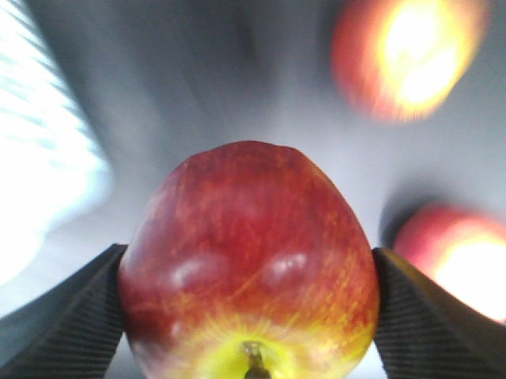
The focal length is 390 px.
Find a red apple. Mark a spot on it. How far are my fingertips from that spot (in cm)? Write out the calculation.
Where the fingertips would meet: pixel (257, 274), depth: about 12.0 cm
Red apple: pixel (248, 272), depth: about 8.6 cm
Forward = object depth - fingertip depth = 8.6 - 12.0 = -3.4 cm
Right of the fingertips: about -0.2 cm
Down from the fingertips: about -0.9 cm
Straight-line distance = sqrt(forward^2 + right^2 + down^2) = sqrt((-3.4)^2 + (-0.2)^2 + (-0.9)^2) = 3.5 cm
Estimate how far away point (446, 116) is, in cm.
30.3
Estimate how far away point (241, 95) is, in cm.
27.1
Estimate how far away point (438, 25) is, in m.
0.20
